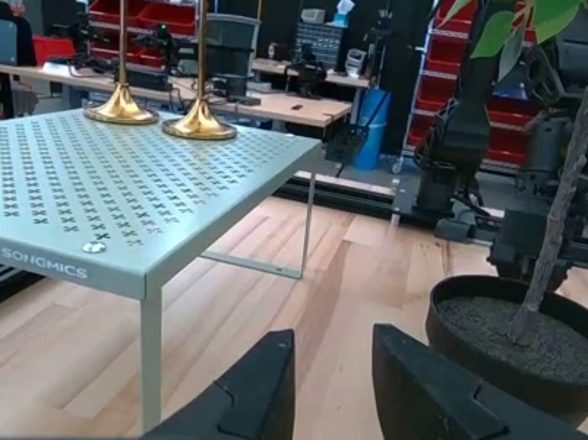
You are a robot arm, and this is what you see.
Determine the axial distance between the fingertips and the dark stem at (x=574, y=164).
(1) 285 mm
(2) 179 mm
2
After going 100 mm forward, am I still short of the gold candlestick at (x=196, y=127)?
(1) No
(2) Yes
2
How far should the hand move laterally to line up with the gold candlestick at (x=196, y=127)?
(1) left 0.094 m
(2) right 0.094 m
1
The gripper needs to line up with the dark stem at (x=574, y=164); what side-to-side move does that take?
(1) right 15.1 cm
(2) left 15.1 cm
1
